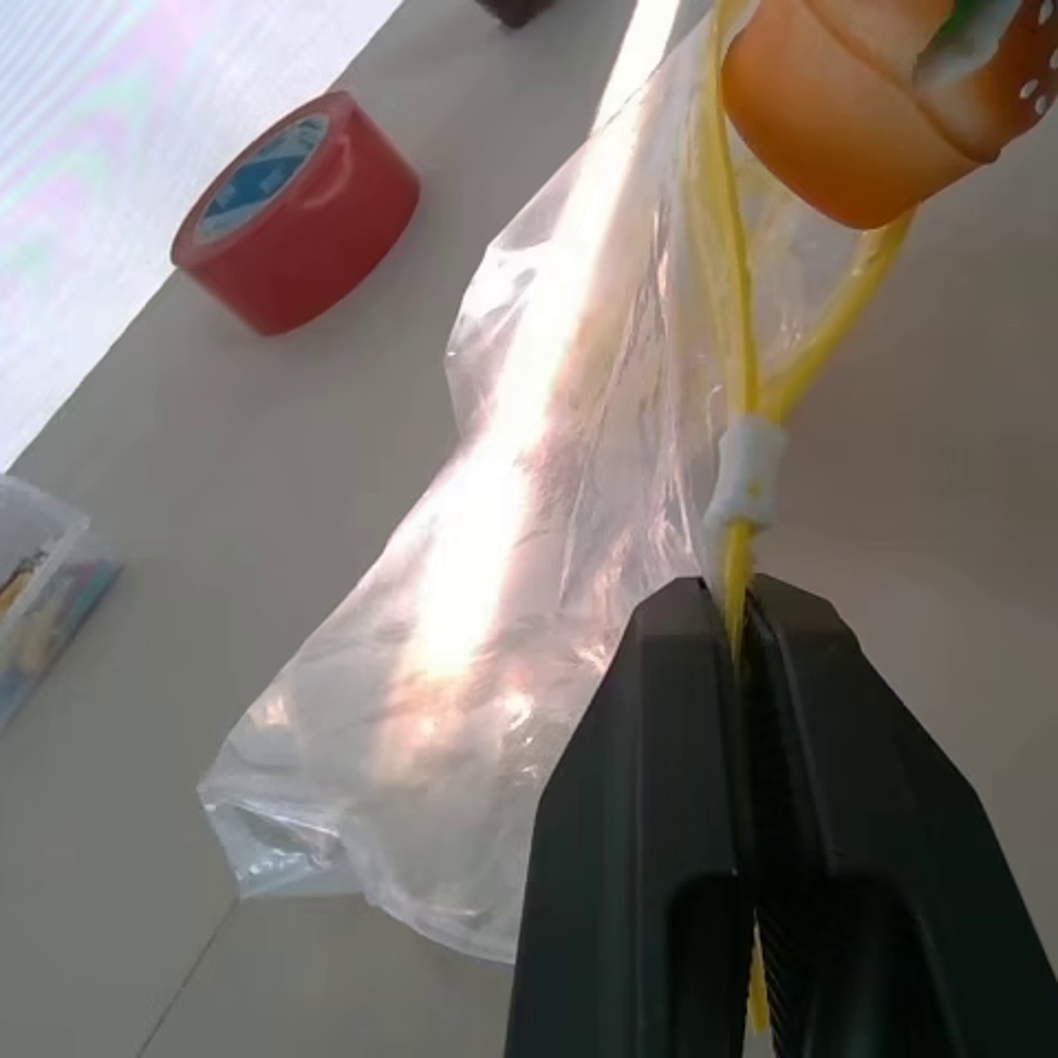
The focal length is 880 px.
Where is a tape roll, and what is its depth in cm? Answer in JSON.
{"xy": [314, 203], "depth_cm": 39.1}
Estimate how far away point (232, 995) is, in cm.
20.3
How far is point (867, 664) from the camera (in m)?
0.07
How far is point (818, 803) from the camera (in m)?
0.06
